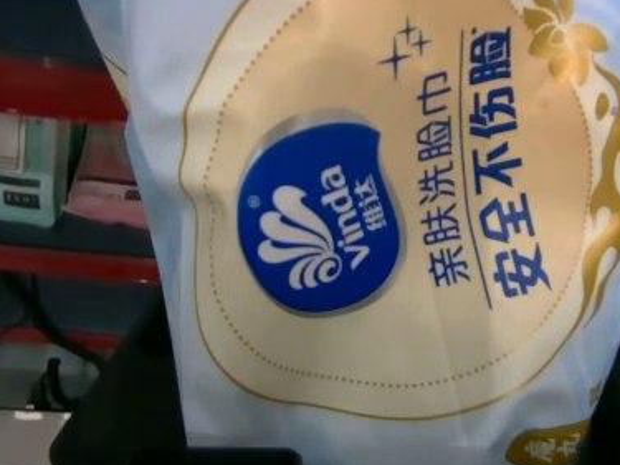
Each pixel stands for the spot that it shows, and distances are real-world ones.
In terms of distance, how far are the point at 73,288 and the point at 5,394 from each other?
237 millimetres

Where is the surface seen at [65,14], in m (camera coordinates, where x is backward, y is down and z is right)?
(-0.352, -0.141, -0.158)

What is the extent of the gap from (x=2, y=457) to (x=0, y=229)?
512 mm

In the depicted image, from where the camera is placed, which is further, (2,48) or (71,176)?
(71,176)

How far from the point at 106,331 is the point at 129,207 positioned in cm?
45.2

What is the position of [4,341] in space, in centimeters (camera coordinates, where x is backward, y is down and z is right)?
(-110.1, 21.5, -60.3)

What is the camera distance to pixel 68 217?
0.74 meters

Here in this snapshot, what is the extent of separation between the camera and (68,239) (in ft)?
2.42

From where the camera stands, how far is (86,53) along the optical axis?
0.34 metres

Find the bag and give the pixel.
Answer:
(392, 166)

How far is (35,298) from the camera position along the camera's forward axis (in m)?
1.08

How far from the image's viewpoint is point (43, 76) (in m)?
0.35

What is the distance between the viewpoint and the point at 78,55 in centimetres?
34.2

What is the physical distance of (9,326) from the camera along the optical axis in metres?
1.06

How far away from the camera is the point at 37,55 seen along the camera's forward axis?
0.34 m
